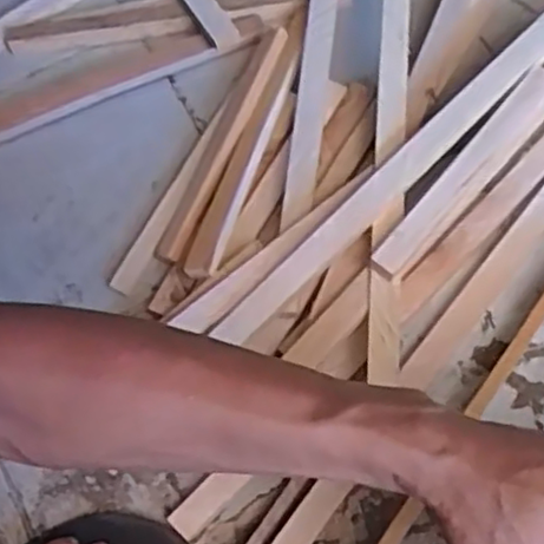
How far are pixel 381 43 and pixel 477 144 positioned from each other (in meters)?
0.144

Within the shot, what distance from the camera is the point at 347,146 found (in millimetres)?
748

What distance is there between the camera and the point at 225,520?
61.4cm

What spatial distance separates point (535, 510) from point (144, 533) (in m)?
0.369

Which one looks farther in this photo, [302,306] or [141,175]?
[141,175]

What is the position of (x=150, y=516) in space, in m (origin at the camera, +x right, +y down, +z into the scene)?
(-0.099, 0.199, 0.613)

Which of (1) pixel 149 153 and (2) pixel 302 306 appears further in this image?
(1) pixel 149 153

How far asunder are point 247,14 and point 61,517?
1.707 ft

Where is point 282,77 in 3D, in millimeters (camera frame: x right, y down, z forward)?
(12, -184, 784)

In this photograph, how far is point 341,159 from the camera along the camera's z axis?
29.17 inches

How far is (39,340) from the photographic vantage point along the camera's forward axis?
14.12 inches

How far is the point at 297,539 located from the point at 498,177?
0.372m

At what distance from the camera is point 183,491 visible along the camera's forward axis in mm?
622

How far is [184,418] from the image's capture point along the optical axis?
13.71 inches

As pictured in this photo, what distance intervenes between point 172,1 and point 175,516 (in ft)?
1.708

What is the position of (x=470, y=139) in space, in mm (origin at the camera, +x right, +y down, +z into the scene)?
(177, -115, 703)

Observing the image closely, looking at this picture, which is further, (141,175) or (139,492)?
(141,175)

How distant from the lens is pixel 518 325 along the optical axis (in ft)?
2.150

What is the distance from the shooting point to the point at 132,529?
0.602 metres

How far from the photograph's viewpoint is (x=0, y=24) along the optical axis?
84.0cm

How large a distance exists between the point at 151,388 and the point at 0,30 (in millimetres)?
611
